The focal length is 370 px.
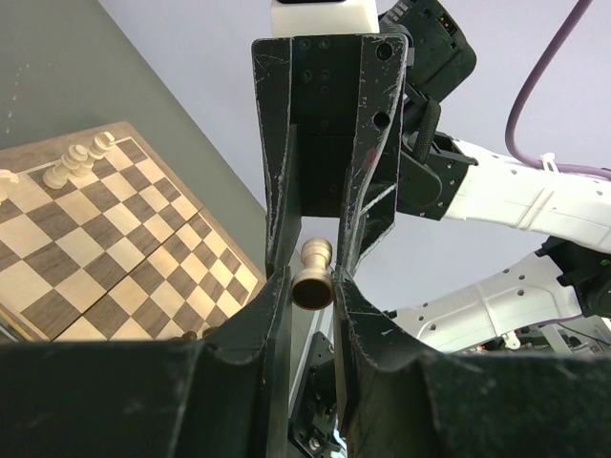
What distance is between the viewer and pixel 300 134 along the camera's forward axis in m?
0.205

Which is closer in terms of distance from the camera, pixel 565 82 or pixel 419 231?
pixel 565 82

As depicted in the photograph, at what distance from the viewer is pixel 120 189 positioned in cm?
39.2

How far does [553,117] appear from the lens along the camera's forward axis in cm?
58.5

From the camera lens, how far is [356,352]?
7.0 centimetres

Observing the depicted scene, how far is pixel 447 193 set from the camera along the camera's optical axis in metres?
0.301

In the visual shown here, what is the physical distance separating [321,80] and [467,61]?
0.133 metres

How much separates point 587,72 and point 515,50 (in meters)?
0.109

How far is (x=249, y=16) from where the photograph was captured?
639mm

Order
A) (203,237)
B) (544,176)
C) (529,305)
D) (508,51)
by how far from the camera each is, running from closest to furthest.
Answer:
(544,176) → (529,305) → (203,237) → (508,51)

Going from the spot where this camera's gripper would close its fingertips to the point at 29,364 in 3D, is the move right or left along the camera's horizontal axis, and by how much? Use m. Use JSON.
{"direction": "left", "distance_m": 0.027}

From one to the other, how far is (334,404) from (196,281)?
0.819ft

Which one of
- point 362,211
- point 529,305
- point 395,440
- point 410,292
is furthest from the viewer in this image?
point 410,292

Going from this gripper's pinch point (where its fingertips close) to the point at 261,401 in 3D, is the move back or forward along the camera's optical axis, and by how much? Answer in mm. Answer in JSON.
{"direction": "back", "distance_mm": 94}

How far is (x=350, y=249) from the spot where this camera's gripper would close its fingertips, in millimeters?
20

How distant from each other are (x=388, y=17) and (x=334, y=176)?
123 mm

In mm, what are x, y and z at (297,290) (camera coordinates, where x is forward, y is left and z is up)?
(138, 5, -23)

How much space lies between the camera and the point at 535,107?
582mm

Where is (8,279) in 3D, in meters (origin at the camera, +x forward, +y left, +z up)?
(0.257, 0.211, -0.035)

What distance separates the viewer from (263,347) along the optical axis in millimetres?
73

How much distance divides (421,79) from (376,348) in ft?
0.781

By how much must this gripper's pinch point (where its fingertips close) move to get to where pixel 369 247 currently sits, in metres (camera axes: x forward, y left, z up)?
(0.040, -0.029, 0.010)

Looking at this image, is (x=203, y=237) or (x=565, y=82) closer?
(x=203, y=237)

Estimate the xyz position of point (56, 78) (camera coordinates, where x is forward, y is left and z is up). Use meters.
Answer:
(0.439, 0.302, 0.180)

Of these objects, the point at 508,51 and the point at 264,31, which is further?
the point at 264,31

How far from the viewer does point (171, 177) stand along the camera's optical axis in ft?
1.561

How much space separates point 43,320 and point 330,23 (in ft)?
0.892
